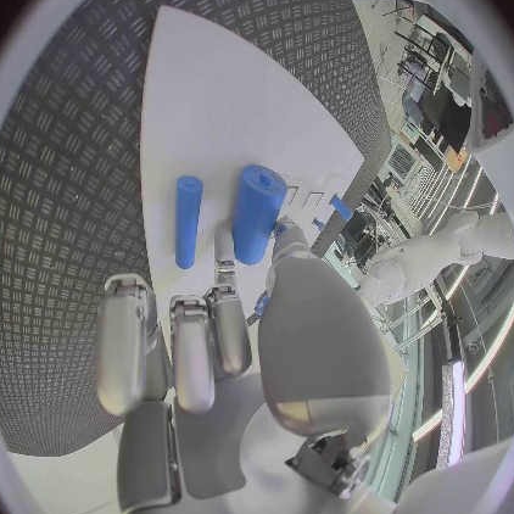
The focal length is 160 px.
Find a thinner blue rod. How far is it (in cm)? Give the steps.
Location: (185, 221)
Edges: (189, 176), (189, 267)
Size in the image = 267 - 176 = 91 px
True size ≈ 4.9 cm
Distance = focal length * true size / size in the image = 160 * 4.9 / 91 = 8.6 cm
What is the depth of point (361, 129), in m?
0.185
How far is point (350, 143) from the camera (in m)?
0.187
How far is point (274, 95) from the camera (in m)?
0.080
